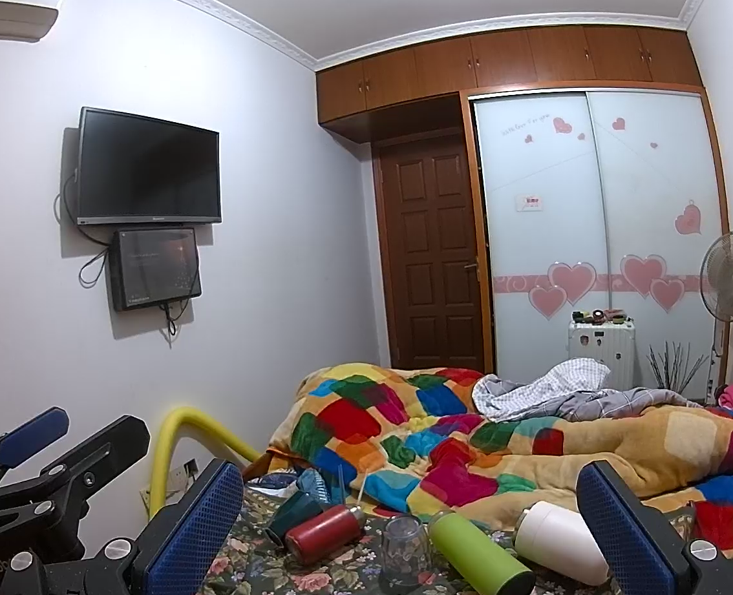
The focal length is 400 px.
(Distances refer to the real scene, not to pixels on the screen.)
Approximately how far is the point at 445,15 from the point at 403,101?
2.220 feet

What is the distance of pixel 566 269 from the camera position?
214.4cm

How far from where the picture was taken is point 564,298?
2.161 meters

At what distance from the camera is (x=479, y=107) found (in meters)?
2.279

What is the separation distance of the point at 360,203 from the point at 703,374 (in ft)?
9.231

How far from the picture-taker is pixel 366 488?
2.754 ft

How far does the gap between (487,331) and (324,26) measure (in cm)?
222.7

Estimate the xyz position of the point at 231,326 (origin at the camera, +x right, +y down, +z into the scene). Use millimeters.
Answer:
(-660, 128, 1878)

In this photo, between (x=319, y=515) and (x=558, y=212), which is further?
(x=558, y=212)

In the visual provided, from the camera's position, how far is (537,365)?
225.5cm

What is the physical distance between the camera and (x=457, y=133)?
9.679 ft

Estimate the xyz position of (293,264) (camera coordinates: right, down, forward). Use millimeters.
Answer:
(-445, -205, 2403)

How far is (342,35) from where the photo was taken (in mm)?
2289

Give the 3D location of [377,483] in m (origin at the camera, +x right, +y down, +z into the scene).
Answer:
(0.019, 0.423, 0.844)

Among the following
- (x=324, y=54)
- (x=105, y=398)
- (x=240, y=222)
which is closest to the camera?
(x=105, y=398)

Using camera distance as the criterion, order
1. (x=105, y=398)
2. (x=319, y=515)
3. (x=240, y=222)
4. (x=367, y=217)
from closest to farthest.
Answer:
1. (x=319, y=515)
2. (x=105, y=398)
3. (x=240, y=222)
4. (x=367, y=217)

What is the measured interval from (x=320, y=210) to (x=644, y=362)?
7.561ft

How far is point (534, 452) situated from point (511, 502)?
0.247m

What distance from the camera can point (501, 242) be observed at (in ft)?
7.601

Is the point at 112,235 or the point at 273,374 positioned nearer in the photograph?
the point at 112,235

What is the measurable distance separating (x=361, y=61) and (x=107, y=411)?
2641mm

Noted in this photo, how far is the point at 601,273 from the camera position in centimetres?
204.5

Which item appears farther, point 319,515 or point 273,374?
point 273,374
